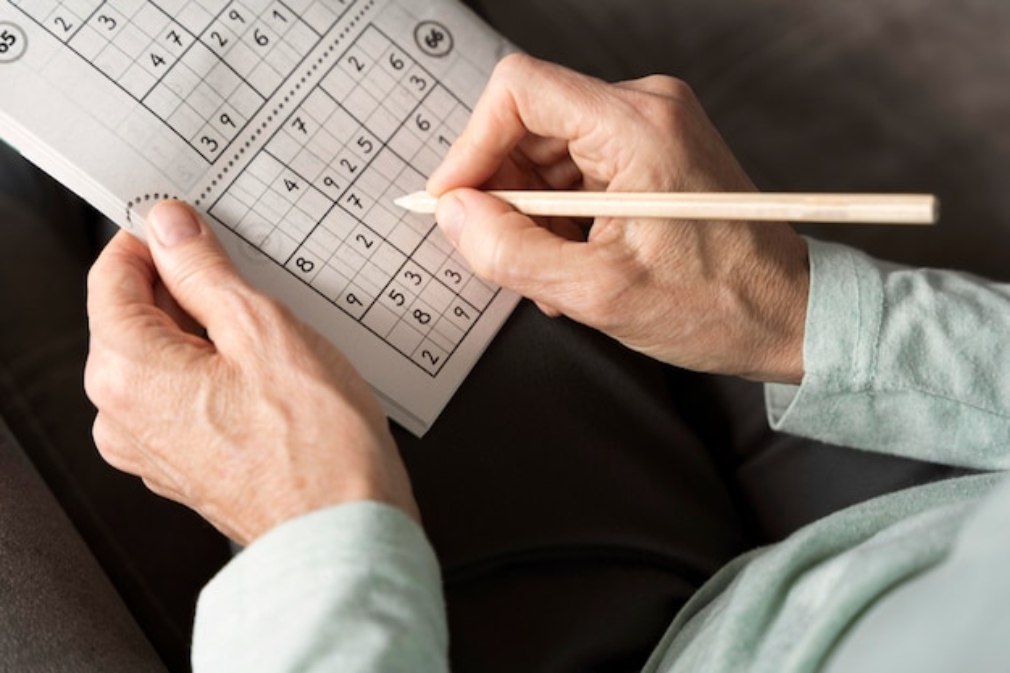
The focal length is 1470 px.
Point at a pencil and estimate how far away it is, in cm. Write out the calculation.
Pixel: (715, 205)
Opposite edges: (396, 200), (938, 210)
Size in pixels = sqrt((938 - 396)^2 + (210 - 200)^2) = 542 px
True size ≈ 17.0 cm
Depth = focal length * true size / size in pixels = 1470 * 17.0 / 542 = 46.1 cm
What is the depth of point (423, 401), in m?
0.55
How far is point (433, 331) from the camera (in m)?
0.56
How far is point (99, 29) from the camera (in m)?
0.53
